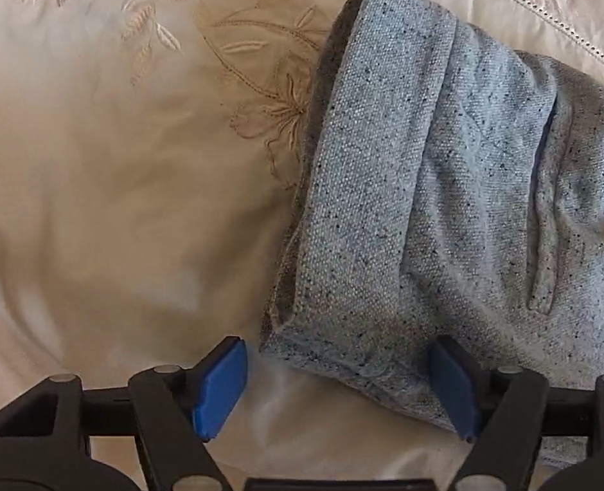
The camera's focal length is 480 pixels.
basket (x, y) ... Basket not found.
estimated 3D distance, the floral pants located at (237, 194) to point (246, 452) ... Not in this picture.
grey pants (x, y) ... (549, 228)
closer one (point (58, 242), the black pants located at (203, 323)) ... No black pants visible.
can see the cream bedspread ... True.
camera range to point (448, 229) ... 163 mm.
